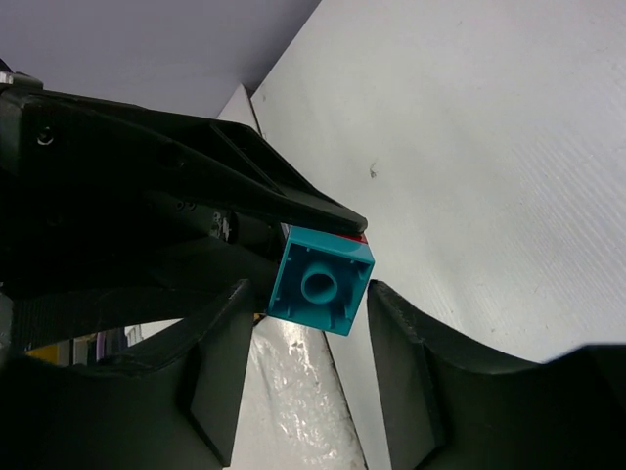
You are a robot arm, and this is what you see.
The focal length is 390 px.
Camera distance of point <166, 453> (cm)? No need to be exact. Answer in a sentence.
The estimated depth of point <166, 453> from the camera is 7 cm.
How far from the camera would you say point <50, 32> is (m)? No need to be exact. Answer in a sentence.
Measured from the camera, point <50, 32> is 0.50 m away.
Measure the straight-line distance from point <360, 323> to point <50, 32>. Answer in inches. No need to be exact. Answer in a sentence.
The 3D distance between point <360, 323> and point <50, 32> comes to 21 in.
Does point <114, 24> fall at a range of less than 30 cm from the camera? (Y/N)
N
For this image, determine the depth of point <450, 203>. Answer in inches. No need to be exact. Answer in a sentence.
Measured from the camera, point <450, 203> is 14 in away.
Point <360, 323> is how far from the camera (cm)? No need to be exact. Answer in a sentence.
Point <360, 323> lies at roughly 40 cm from the camera.
